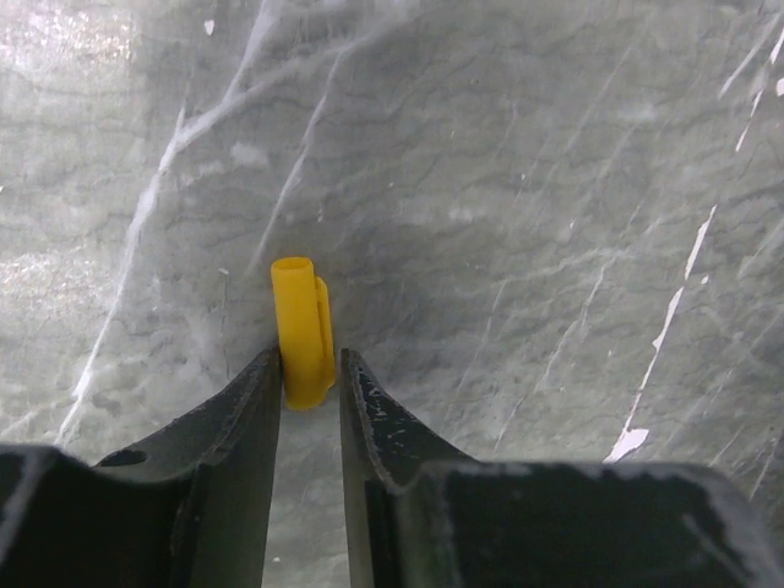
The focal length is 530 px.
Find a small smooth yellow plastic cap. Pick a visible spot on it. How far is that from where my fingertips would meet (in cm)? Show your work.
Where the fingertips would meet: pixel (310, 359), depth ≈ 14.9 cm
Small smooth yellow plastic cap: pixel (301, 332), depth ≈ 14.1 cm
Ahead = object depth − fingertip depth = 14.1 − 14.9 = -0.8 cm
Right of the fingertips ≈ -0.2 cm
Down from the fingertips ≈ -0.8 cm
Straight-line distance = √(ahead² + right² + down²) = √((-0.8)² + (-0.2)² + (-0.8)²) = 1.1 cm
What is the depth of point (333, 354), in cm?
15.6
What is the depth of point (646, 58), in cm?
14.1
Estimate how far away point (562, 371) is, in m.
0.18
